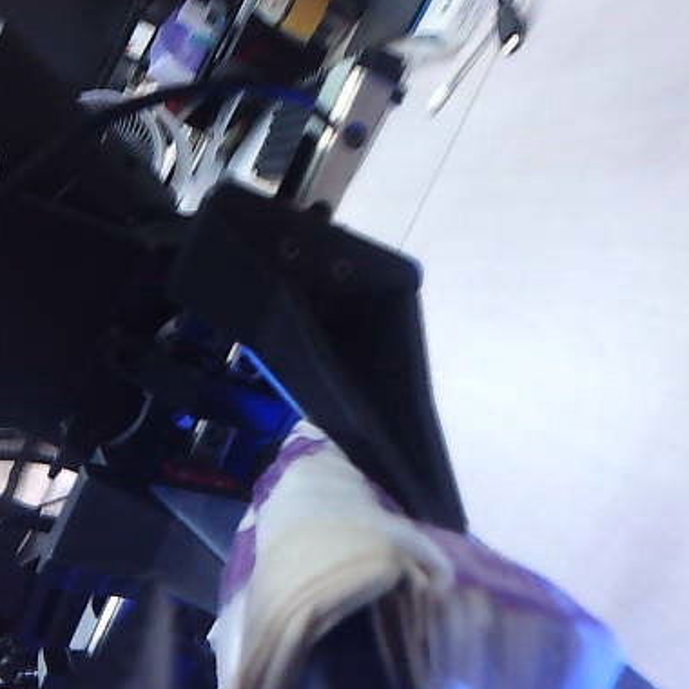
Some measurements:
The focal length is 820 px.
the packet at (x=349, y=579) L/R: right
